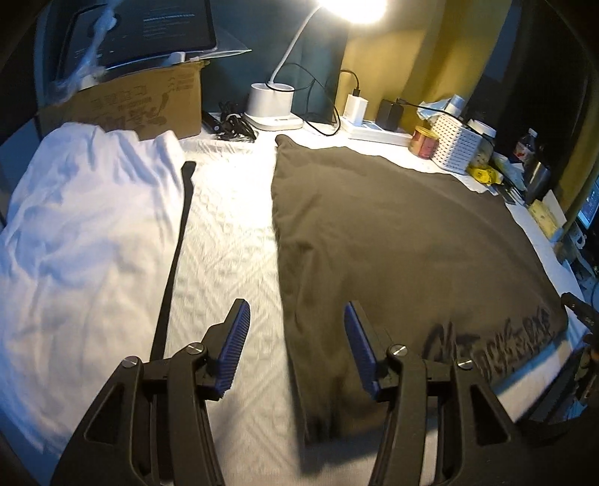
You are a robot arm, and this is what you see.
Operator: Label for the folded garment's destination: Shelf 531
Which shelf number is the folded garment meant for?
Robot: Shelf 531
Operator: Estimate the camera's range to the point at (207, 184). Use centimetres.
Robot: 24.8 cm
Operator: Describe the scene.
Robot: Two pieces of fabric, one pale and one dark with printing, are laid out on a covered table in front of two black grippers. A lit desk lamp, a cardboard box, cables, a basket and various small items sit along the back and right side.
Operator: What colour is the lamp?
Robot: White
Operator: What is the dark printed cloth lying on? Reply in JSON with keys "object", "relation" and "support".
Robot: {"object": "dark printed cloth", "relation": "on", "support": "table"}
